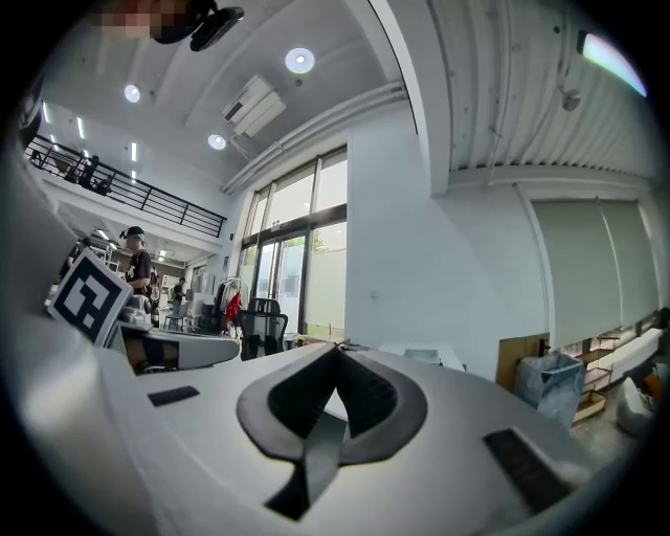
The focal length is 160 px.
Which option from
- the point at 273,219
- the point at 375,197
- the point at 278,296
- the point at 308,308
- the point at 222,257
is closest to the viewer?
the point at 375,197

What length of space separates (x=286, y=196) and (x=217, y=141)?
9.172 feet

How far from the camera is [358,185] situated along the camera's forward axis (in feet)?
7.594

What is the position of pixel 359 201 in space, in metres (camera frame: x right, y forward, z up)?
(0.349, 2.235, 0.946)

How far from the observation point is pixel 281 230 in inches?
134.36

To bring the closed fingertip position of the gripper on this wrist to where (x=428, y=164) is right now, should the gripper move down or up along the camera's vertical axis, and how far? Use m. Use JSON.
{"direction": "up", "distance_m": 1.078}

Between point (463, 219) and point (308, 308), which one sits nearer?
point (463, 219)

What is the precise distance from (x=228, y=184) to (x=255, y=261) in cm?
355.7

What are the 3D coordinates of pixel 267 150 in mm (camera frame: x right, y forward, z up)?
(-1868, 3552, 3138)

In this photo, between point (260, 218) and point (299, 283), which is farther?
point (260, 218)

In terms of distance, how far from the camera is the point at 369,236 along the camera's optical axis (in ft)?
6.661

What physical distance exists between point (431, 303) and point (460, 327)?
382mm

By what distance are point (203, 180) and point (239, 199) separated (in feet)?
5.062

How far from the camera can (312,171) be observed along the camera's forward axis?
11.845ft

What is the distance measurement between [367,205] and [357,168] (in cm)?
84.8

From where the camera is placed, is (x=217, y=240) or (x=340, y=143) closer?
(x=340, y=143)

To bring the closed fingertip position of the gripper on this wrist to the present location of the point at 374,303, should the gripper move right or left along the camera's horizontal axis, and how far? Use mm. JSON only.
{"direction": "right", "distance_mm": 456}

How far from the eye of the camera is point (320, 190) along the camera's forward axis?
3253 mm

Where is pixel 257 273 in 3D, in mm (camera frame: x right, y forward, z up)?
(-1933, 3626, -209)

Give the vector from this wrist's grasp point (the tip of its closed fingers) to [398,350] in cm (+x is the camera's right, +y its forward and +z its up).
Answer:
(52.2, 106.2, -65.2)

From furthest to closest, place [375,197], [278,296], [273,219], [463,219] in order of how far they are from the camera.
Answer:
1. [273,219]
2. [278,296]
3. [375,197]
4. [463,219]

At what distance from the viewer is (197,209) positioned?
4.174 metres

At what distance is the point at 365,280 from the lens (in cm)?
192.4

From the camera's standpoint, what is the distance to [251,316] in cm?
141.4

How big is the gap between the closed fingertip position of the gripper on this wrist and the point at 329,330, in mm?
2431

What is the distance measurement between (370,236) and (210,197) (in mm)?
5921

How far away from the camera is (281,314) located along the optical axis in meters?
1.496
